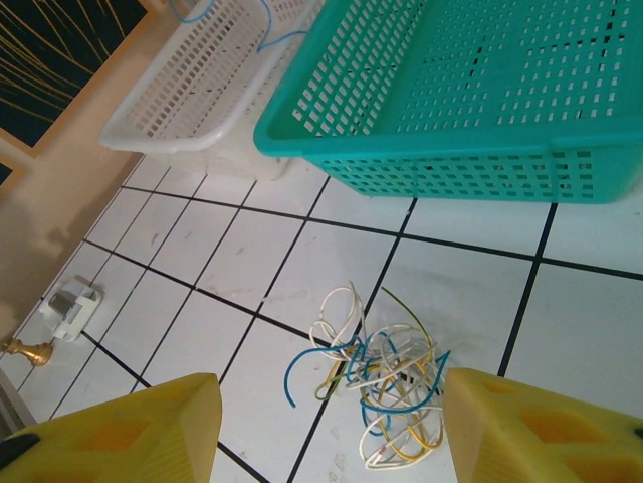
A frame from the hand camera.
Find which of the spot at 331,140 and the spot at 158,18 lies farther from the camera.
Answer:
spot at 158,18
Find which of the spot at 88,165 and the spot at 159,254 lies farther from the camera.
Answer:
spot at 88,165
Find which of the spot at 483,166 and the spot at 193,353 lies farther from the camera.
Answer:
spot at 193,353
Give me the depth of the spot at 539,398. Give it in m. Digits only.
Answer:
0.073
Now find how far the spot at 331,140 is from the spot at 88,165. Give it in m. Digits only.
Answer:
0.582
